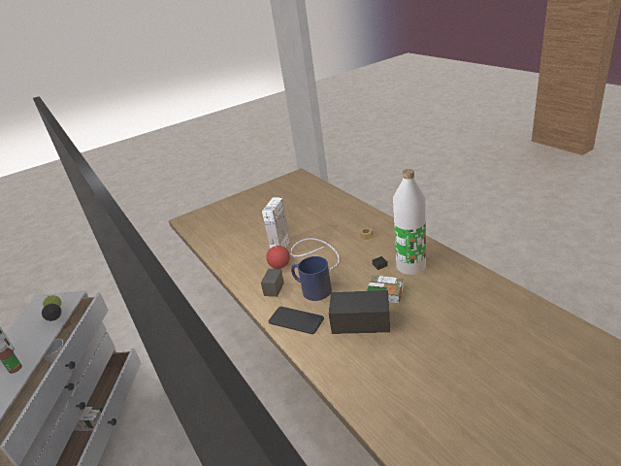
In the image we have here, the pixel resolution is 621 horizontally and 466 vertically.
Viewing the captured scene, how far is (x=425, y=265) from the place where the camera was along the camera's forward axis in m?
1.40

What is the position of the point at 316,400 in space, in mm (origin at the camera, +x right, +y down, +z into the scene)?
(28, 713, 2031)

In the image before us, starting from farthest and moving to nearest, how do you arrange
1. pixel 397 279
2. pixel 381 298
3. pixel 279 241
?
pixel 279 241
pixel 397 279
pixel 381 298

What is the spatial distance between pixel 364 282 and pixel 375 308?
206 mm

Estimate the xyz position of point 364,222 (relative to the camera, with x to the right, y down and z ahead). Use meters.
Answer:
(0.189, -0.035, 1.663)

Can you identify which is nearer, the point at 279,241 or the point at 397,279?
the point at 397,279

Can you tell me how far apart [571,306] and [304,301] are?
1592 mm

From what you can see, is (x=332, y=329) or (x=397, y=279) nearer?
(x=332, y=329)

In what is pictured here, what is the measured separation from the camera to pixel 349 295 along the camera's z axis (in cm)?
123.5

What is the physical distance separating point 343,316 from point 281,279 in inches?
11.52

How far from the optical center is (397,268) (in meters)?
1.42

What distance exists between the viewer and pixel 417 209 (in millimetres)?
1271

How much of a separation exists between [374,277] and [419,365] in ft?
1.04

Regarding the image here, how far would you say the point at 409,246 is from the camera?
4.371 ft

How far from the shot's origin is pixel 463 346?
3.707ft

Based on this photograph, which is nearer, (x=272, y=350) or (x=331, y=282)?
(x=331, y=282)

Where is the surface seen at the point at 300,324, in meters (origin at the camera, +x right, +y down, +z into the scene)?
(-0.026, 0.242, 1.261)

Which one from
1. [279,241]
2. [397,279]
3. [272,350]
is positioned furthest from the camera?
[272,350]

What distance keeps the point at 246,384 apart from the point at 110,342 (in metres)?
1.92

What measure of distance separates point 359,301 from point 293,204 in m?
0.72

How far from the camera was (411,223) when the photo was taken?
1293 mm

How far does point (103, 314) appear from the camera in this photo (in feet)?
6.54

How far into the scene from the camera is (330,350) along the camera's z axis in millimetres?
1178
